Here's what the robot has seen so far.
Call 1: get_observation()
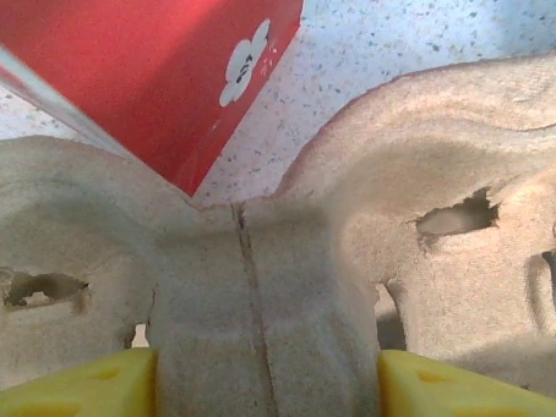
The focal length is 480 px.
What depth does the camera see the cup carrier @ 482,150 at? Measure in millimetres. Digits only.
86

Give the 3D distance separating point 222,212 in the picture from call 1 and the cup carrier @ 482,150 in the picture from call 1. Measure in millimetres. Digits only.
48

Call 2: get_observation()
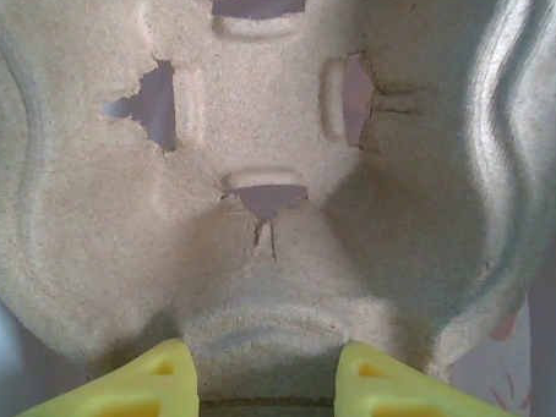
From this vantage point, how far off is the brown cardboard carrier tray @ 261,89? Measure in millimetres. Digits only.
115

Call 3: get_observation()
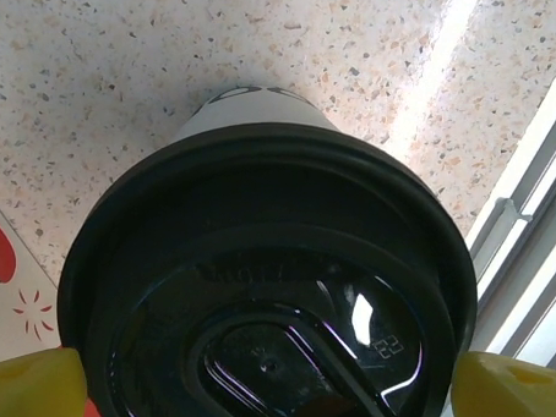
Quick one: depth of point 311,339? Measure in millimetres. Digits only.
91

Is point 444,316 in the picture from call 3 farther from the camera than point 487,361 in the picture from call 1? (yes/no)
no

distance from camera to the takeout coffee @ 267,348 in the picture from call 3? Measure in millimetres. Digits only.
92

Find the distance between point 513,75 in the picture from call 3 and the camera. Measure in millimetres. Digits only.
191

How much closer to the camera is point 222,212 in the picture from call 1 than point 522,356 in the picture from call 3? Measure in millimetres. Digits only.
180

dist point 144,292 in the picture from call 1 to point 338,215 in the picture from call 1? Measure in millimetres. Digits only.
46

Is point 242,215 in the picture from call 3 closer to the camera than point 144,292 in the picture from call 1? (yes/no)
yes

